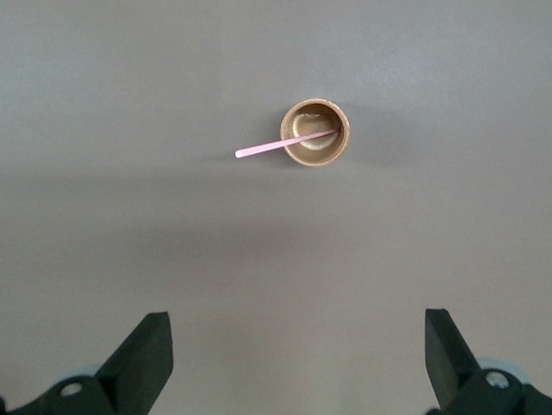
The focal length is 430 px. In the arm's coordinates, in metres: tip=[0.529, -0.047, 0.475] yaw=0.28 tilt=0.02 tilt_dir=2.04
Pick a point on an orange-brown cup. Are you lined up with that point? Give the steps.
Orange-brown cup: pixel (313, 115)
Spot straight below the gripper: (317, 169)
Offset right in the picture ≈ -0.003 m
Offset up in the picture ≈ 0.079 m
Picture right, in the arm's axes = (cos(yaw), sin(yaw)) = (cos(0.28), sin(0.28)) = (0.961, 0.276)
Picture up, in the arm's axes = (-sin(yaw), cos(yaw)) = (-0.276, 0.961)
Move = offset right · picture right + offset up · picture up = -0.003 · (0.961, 0.276) + 0.079 · (-0.276, 0.961) = (-0.025, 0.075) m
Target = tip + move = (0.529, -0.047) + (-0.025, 0.075) = (0.504, 0.028) m
Distance to move = √((-0.025)² + 0.075²) = 0.079 m
Lined up (within 0.02 m)? 0.079 ≥ 0.02, so no
